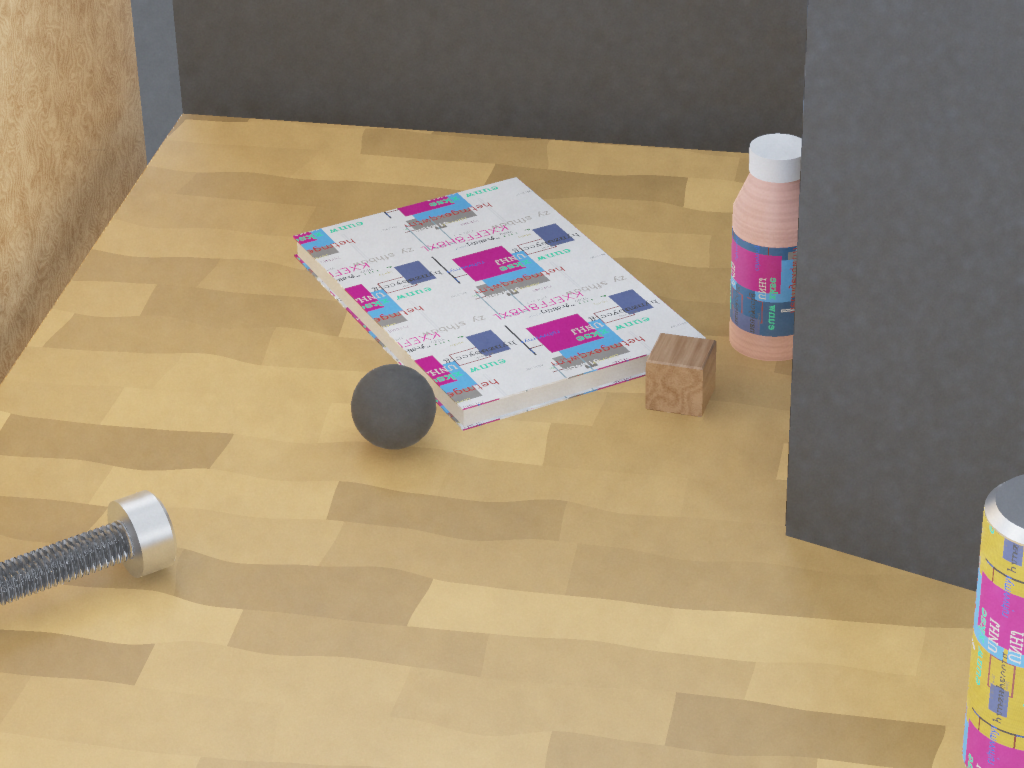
For this image, determine the depth of the ball @ column 393, row 406. Roughly is fine.
1.3 meters
Estimate, in the real 3D scene, the distance from the bolt @ column 117, row 542 to the block @ column 680, row 374. Roughly is fine.
0.3 meters
What depth would a depth sensor at the camera report for the bolt @ column 117, row 542? Roughly is fine.
1.2 meters
Measure how far the book @ column 491, row 300 and the spot at pixel column 909, row 112 are from each other. Roughly is fine.
0.4 meters
Find the depth of the block @ column 680, row 374. Roughly is fine.
1.4 meters
Checking: how far is the book @ column 491, row 300 from my camera right now? Roughly is fine.
1.4 meters
From the camera, how far is the spot at pixel column 913, row 572? Roughly is fine.
1.2 meters
From this vantage point, how far off is the spot at pixel column 662, row 535? Roughly is fine.
1.3 meters
